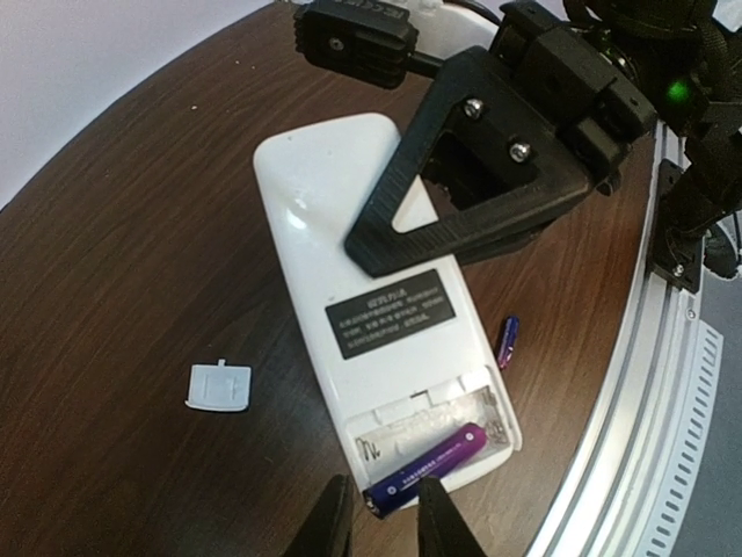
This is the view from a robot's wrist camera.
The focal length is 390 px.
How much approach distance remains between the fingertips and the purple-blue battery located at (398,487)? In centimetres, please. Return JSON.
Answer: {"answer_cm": 0.7}
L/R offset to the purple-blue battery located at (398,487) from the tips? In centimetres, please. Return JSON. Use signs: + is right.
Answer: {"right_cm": 0.4}
